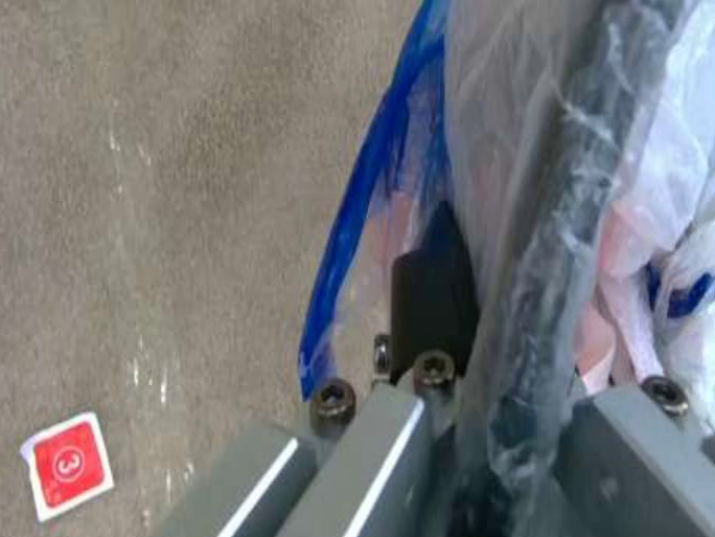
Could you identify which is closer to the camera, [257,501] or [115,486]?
[257,501]

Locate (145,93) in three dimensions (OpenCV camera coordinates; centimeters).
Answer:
(-16.3, -10.2, 41.0)

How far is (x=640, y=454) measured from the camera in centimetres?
7.7

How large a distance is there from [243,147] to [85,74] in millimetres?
119

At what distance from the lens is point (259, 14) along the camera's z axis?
0.43m

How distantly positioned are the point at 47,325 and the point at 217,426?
13.7 centimetres

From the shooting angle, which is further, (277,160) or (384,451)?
(277,160)

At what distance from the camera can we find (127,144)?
409 mm

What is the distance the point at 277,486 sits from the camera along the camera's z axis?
0.08 metres

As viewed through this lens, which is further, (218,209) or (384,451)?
(218,209)

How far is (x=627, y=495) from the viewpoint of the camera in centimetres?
8.1

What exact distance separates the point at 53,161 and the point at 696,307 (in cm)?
41.8

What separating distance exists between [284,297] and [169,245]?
9.7 cm

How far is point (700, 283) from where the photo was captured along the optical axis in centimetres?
17.5

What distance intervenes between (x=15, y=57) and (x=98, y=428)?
213 mm

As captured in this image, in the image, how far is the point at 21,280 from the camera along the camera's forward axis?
1.301 ft

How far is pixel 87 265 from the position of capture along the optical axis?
1.335 ft

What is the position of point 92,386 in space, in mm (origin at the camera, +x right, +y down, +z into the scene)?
(-200, 67, 413)

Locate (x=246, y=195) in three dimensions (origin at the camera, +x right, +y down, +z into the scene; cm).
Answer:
(-9.1, -4.6, 43.5)

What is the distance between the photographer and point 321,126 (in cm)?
44.7

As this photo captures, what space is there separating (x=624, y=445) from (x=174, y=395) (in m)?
0.40
